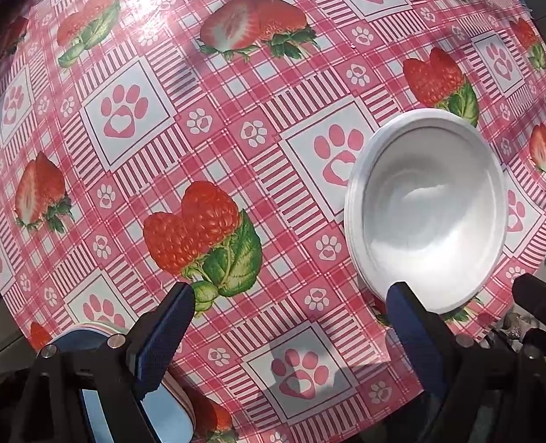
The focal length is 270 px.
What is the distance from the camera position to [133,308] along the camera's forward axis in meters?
0.185

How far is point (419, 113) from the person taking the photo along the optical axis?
130 millimetres

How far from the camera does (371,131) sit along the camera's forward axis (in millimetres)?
178

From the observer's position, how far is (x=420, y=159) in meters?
0.166

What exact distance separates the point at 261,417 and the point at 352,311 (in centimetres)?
12.1

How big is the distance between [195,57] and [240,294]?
178mm

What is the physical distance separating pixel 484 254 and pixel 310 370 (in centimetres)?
15.7

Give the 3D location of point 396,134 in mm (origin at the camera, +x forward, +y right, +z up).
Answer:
(133, 69, 49)

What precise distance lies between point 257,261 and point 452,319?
157 millimetres

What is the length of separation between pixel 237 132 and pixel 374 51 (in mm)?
127

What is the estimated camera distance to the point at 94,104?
166 mm

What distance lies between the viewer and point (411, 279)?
166 mm

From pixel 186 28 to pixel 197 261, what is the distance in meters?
0.182

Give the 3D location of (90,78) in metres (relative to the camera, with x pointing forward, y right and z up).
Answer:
(0.163, -0.156, 0.117)

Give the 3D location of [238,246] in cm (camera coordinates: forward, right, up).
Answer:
(18.2, -2.4, -1.7)

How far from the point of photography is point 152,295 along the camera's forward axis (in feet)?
0.604

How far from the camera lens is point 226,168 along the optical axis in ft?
0.578

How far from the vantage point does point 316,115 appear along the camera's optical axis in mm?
176
